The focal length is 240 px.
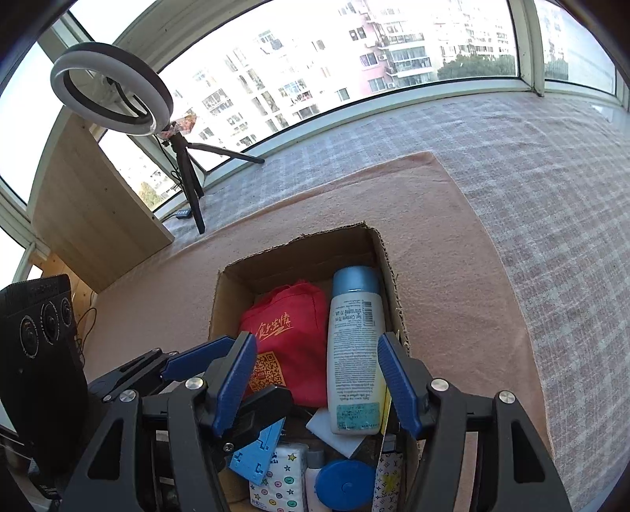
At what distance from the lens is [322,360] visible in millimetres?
190

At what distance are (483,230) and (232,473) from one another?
1.167ft

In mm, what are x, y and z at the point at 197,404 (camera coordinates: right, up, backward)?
(-40, -44, -67)

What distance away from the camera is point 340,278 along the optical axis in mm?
219

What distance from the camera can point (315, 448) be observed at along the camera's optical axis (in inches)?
6.59

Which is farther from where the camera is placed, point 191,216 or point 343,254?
point 191,216

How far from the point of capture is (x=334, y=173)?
0.356 meters

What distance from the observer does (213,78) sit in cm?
34.6

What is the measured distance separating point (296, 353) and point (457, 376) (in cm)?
13.8

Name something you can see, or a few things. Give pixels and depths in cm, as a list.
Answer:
- white bottle (356, 351): 17.3 cm
- pink mat (441, 252): 22.5 cm
- white block (327, 427): 16.4 cm

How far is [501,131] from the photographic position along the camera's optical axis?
264 mm

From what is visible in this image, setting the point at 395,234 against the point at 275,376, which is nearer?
the point at 275,376

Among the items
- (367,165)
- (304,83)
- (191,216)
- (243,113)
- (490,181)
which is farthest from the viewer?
(191,216)

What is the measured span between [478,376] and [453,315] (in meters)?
0.061

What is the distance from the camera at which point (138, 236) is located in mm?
461

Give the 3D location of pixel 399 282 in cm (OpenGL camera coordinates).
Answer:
(8.2, -0.9, -23.1)

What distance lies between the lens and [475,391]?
154 mm

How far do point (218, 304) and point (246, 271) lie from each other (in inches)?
1.84
